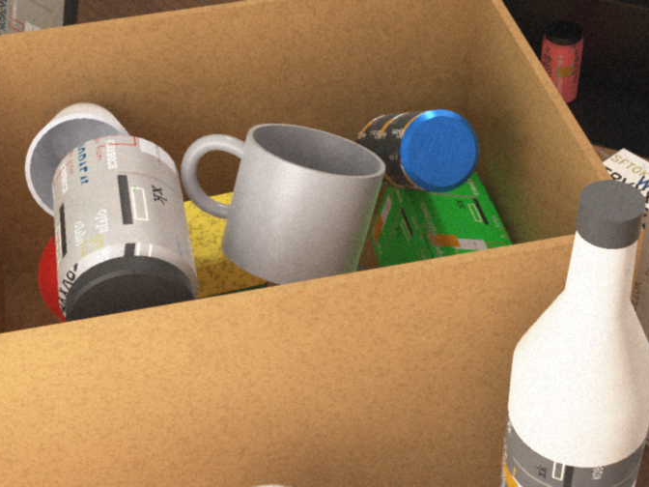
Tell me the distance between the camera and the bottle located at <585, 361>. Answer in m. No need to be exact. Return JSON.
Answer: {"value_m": 0.58}
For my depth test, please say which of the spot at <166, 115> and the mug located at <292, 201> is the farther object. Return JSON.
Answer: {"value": "spot at <166, 115>"}
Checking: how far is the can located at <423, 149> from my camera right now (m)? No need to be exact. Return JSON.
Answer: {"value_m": 0.75}
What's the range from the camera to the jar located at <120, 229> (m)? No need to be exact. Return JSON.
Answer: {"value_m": 0.67}
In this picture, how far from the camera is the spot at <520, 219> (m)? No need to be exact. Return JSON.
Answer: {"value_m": 0.85}
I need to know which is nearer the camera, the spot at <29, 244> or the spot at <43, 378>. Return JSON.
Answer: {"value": "spot at <43, 378>"}
